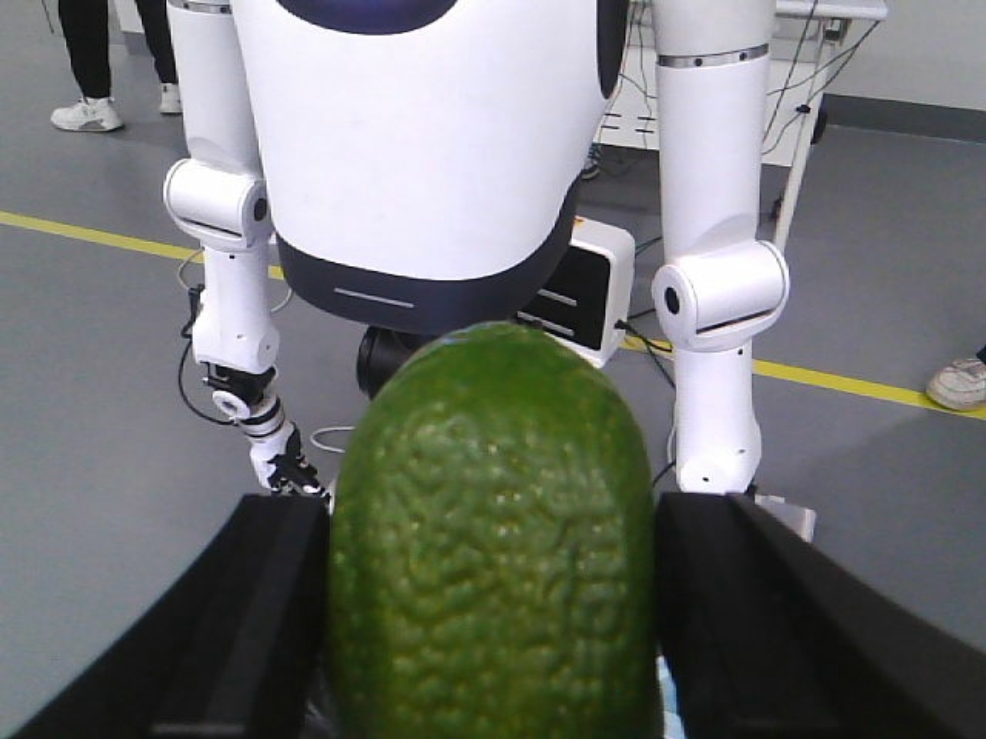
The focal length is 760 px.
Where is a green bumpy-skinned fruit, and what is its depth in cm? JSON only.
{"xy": [490, 558], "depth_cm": 9.5}
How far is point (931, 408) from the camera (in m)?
1.812
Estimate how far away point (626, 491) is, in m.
0.103
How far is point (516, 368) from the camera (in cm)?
11.0
